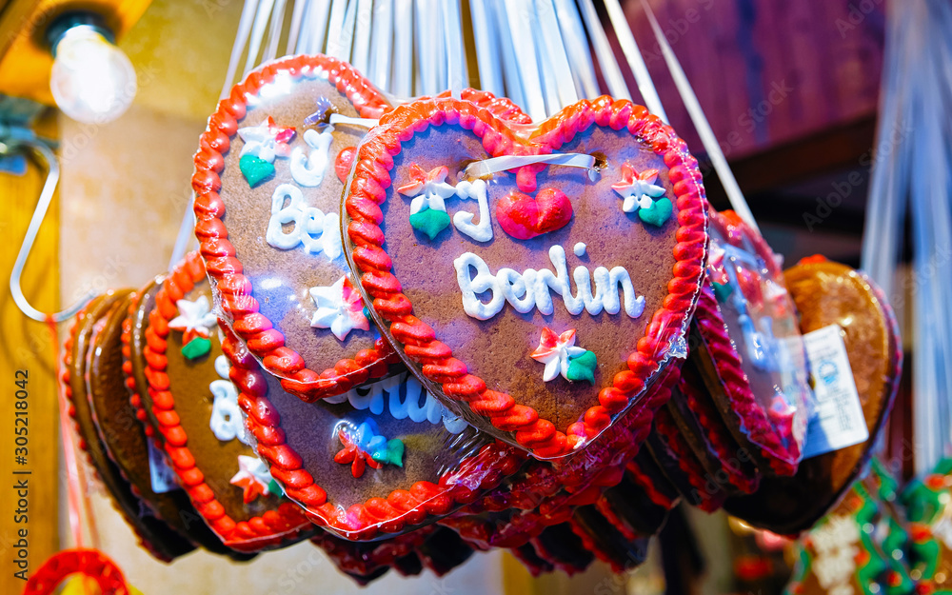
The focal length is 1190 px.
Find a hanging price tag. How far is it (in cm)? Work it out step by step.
Pixel: (832, 395)
Opposite edges: (826, 327), (837, 449)
Apparent size = sqrt((837 - 826)**2 + (449 - 327)**2) = 122 px
True size ~ 6.8 cm
Distance from the camera = focal length * true size / apparent size = 1190 * 6.8 / 122 = 66.3 cm
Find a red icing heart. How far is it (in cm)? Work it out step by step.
Pixel: (533, 213)
Opposite edges: (496, 218), (571, 208)
Apparent size = sqrt((571 - 496)**2 + (218 - 208)**2) = 76 px
True size ~ 3.1 cm
Distance from the camera = focal length * true size / apparent size = 1190 * 3.1 / 76 = 48.5 cm
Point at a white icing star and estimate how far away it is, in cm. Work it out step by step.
Pixel: (338, 308)
Opposite edges: (320, 287), (362, 329)
Apparent size = sqrt((362 - 320)**2 + (329 - 287)**2) = 59 px
True size ~ 2.5 cm
Distance from the camera = focal length * true size / apparent size = 1190 * 2.5 / 59 = 50.4 cm
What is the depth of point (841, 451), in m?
0.652
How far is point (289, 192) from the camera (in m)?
0.526
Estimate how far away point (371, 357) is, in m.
0.498
